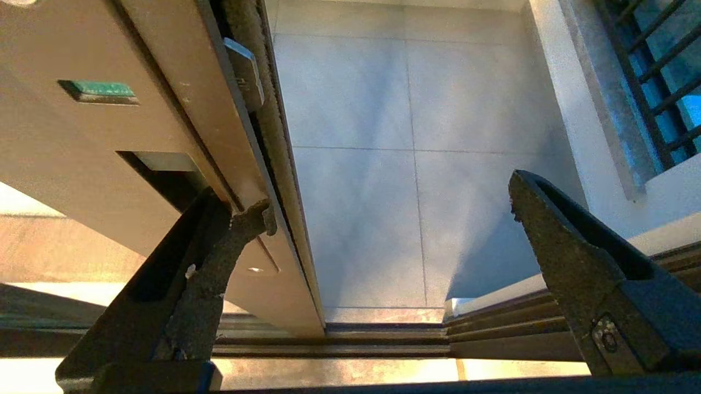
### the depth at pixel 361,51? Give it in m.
1.60 m, roughly.

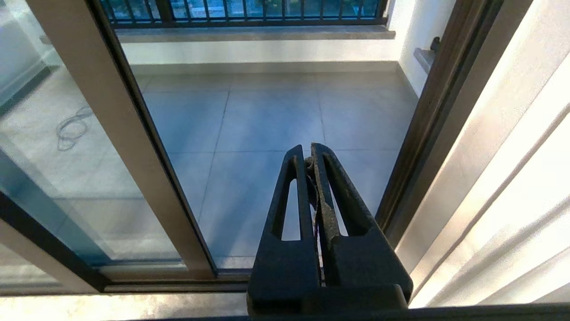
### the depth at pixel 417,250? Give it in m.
0.76 m, roughly.

